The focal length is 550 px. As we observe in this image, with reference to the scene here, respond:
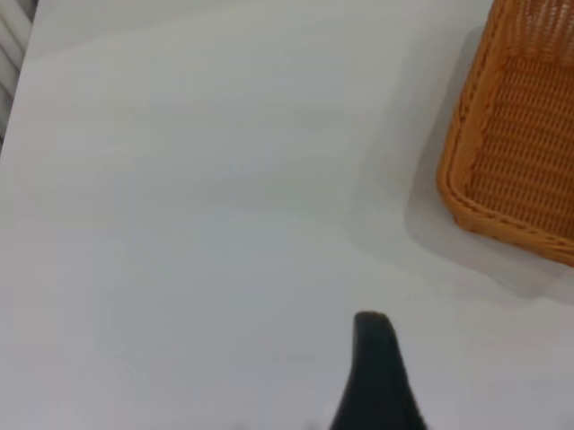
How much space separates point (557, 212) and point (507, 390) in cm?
17.9

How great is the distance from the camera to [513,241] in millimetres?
502

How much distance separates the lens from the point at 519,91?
0.596m

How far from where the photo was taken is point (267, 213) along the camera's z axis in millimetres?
550

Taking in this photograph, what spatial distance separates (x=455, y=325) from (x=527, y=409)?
0.091 meters

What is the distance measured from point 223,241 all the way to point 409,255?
0.182 m

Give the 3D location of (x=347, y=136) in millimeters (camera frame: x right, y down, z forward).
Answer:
(65, -85, 590)

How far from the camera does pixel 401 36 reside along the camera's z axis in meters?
0.649

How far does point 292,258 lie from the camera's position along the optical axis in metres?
0.530

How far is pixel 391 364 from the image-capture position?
0.100m

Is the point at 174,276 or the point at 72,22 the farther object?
the point at 72,22

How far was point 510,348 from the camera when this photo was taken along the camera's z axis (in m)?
0.499

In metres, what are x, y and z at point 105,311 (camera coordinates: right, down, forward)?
(-0.165, 0.089, 0.505)

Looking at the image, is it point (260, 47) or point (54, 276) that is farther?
point (260, 47)

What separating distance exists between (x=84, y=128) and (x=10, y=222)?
12.1 cm

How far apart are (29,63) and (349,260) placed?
0.416 m

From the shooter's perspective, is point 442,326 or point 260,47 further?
point 260,47

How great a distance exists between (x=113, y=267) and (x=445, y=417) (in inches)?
12.92

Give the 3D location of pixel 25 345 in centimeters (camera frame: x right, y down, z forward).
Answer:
(-23.1, 11.5, 49.2)

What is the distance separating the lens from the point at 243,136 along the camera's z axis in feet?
1.923

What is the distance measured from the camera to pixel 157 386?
47.9 cm
